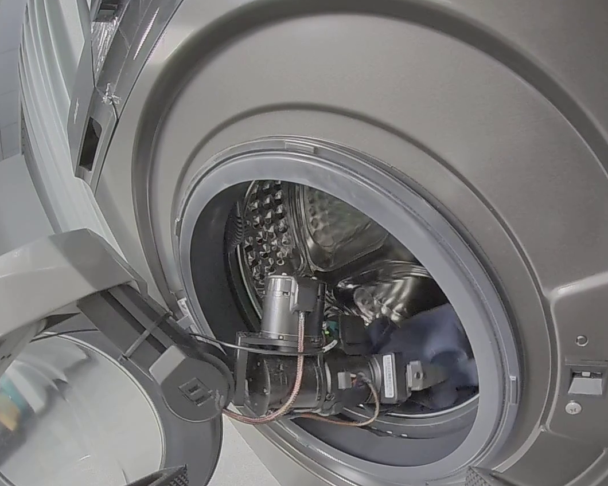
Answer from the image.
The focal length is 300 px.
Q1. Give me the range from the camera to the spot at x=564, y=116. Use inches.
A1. Roughly 3.0in

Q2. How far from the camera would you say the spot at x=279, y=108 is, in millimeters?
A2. Roughly 158mm

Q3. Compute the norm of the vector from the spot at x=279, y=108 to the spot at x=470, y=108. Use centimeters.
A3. Roughly 9.5cm

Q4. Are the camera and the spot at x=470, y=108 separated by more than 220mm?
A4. Nope

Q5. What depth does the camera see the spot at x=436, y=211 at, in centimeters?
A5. Roughly 12.1cm

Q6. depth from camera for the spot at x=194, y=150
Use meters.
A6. Roughly 0.218m

